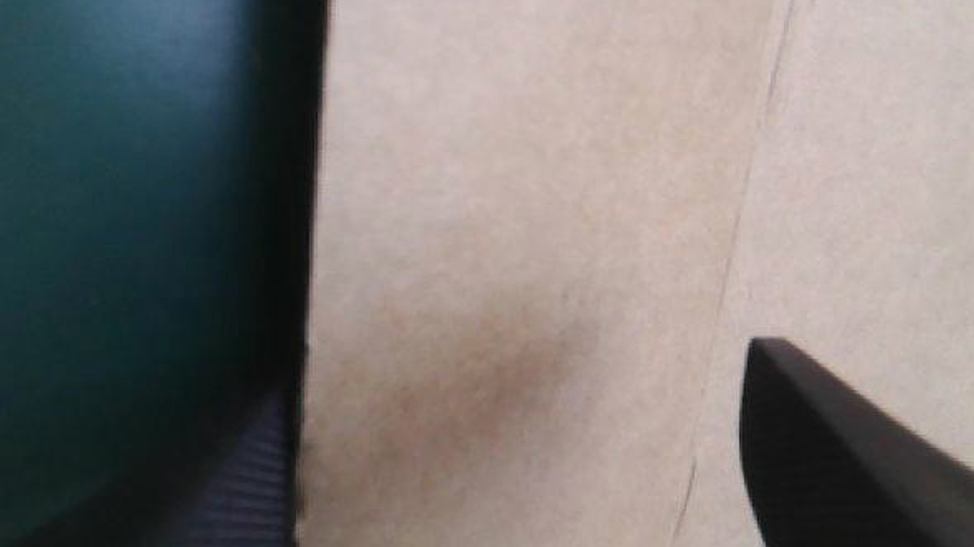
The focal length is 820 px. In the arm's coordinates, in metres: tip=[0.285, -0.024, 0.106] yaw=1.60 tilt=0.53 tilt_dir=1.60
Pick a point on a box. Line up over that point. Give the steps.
Box: pixel (529, 166)
Going straight down, the gripper lands at: (455, 330)
Gap right in the image ≈ 0.007 m
Gap up in the image ≈ 0.033 m
Image right, in the arm's axes = (cos(yaw), sin(yaw)) = (cos(1.60), sin(1.60)) = (-0.029, 1.000)
Image up, in the arm's axes = (-sin(yaw), cos(yaw)) = (-1.000, -0.029)
Move = gap right × image right + gap up × image up = 0.007 × (-0.029, 1.000) + 0.033 × (-1.000, -0.029) = (-0.033, 0.006) m
New position = tip + move = (0.285, -0.024) + (-0.033, 0.006) = (0.252, -0.018) m
Length of the move = √((-0.033)² + 0.006²) = 0.034 m
Lined up before the move (within 0.02 m)? 0.034 ≥ 0.02, so no
